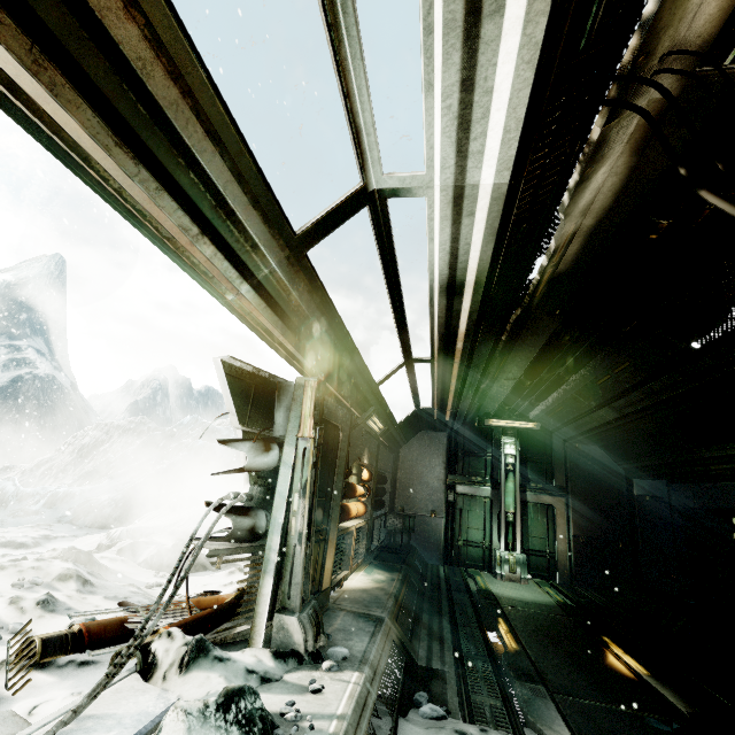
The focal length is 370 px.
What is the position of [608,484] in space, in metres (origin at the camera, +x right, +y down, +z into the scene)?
(7.27, 3.52, 11.11)

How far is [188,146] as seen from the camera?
165cm

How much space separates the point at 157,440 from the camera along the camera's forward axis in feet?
62.1

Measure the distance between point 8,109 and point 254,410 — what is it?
127 inches

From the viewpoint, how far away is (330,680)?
3.15m

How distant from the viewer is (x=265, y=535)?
404cm

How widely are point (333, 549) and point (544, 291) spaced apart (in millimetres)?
4499

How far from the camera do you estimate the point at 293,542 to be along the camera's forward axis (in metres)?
3.67

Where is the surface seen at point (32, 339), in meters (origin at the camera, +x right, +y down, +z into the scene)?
(-45.12, -3.79, 49.53)

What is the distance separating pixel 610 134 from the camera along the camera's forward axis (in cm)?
253

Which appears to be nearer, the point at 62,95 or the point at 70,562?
the point at 62,95

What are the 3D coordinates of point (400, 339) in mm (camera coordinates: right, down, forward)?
(448, -386, 5035)

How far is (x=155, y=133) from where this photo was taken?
5.05ft

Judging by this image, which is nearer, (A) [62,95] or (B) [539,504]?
(A) [62,95]

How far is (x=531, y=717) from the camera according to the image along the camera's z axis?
371 centimetres

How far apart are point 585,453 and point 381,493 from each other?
6.51m

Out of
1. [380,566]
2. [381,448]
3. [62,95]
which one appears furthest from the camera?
[381,448]

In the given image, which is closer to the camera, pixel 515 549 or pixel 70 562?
pixel 70 562

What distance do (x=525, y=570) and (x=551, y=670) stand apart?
5.77 meters

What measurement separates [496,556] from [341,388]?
8.47m

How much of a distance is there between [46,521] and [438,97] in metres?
17.3

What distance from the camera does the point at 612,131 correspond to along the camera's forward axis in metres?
2.51

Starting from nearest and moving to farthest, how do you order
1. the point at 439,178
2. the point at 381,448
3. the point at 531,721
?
1. the point at 439,178
2. the point at 531,721
3. the point at 381,448
